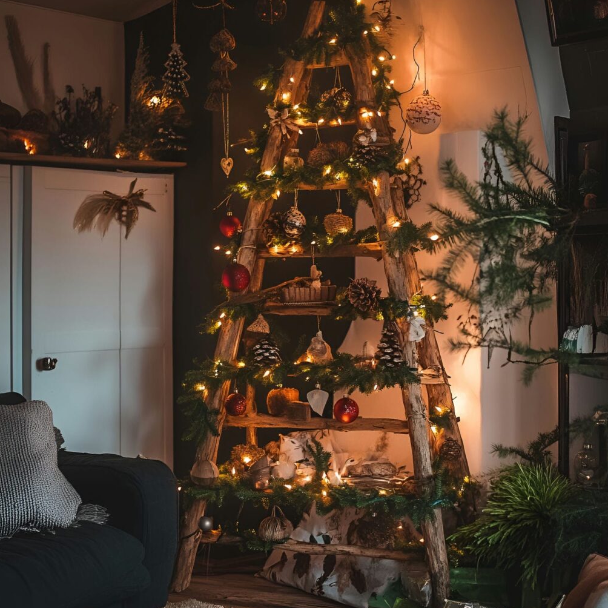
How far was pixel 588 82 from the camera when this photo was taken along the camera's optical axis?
2.97 meters

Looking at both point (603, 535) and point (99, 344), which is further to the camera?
point (99, 344)

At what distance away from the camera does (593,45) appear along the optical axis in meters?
2.81

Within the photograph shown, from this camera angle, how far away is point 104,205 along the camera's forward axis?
4.05 metres

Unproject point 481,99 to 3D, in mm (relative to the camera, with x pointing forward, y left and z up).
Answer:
(3537, -769, 884)

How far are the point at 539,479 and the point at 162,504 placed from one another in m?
1.36

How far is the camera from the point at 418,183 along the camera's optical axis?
371 cm

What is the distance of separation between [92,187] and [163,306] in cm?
70

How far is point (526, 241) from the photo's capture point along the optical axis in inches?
66.7

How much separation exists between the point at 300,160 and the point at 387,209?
1.46ft

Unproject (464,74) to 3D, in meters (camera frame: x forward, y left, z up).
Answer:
(3.56, -0.70, 1.00)

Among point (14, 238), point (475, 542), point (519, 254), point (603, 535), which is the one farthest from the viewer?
point (14, 238)

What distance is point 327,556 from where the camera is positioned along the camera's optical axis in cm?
351

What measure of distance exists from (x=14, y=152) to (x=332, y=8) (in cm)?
165

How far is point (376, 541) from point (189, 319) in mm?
1506

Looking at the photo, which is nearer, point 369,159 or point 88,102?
point 369,159

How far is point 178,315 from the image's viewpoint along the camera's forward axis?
167 inches

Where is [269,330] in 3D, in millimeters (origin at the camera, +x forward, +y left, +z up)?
(3455, 147, -114)

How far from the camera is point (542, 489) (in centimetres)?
295

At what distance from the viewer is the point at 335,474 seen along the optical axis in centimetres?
338

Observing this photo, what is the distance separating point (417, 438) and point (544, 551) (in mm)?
615

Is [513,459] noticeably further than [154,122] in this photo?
No

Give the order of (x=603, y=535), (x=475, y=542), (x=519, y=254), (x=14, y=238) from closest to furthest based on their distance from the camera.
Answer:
(x=519, y=254) < (x=603, y=535) < (x=475, y=542) < (x=14, y=238)
